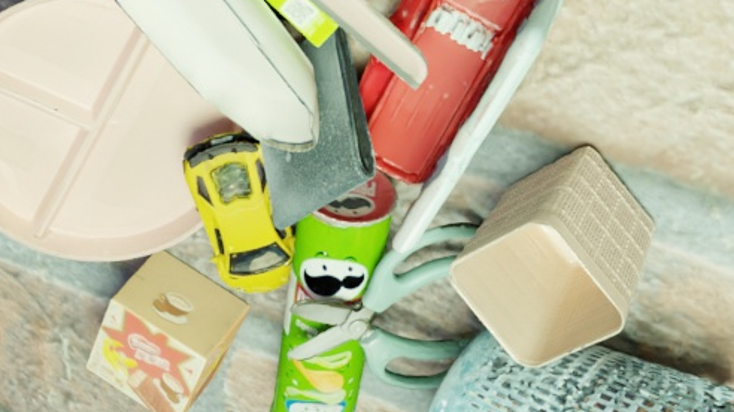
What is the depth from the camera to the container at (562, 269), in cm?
89.3
